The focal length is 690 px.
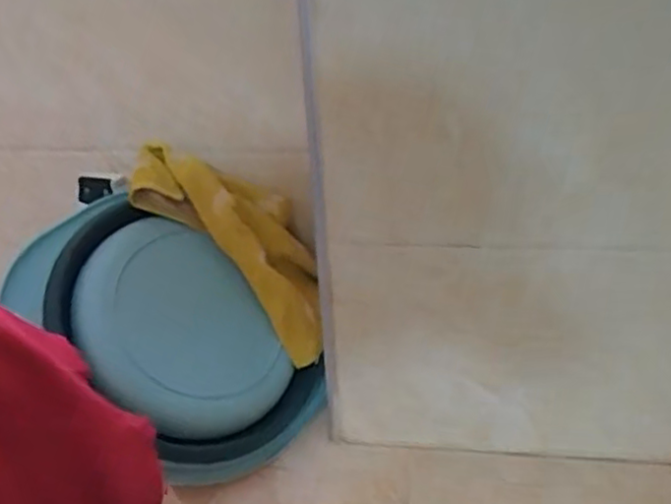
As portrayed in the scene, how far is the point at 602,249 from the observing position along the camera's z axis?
688mm

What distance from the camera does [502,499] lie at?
0.80 meters

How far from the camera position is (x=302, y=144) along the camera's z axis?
36.62 inches

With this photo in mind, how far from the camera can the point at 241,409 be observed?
80.2 cm

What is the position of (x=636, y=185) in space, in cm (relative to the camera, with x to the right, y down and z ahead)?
(28.6, -6.3, 65.4)

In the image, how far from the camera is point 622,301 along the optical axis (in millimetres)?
708

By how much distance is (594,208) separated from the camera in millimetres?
667

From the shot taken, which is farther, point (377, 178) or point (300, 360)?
point (300, 360)

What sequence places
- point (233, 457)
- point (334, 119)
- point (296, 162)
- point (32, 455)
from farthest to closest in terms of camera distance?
point (296, 162), point (233, 457), point (334, 119), point (32, 455)

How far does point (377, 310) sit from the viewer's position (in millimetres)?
773

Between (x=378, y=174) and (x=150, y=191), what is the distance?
32.7cm

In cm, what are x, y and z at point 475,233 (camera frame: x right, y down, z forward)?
(14.1, -1.8, 68.9)

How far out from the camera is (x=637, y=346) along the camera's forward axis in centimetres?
72.5

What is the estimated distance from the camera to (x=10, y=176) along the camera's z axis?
100.7cm

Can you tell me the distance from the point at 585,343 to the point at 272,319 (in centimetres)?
36.7

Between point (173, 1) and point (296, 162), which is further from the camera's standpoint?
point (296, 162)

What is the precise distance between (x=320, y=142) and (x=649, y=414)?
476mm

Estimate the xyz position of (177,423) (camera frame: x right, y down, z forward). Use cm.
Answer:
(-17.9, 19.4, 77.7)

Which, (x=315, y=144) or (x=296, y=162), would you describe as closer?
(x=315, y=144)

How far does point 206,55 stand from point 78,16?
0.582 ft

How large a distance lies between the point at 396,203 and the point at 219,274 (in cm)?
27.4

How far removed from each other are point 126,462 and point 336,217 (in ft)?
1.15

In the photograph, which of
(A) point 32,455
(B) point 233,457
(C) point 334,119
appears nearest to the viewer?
(A) point 32,455
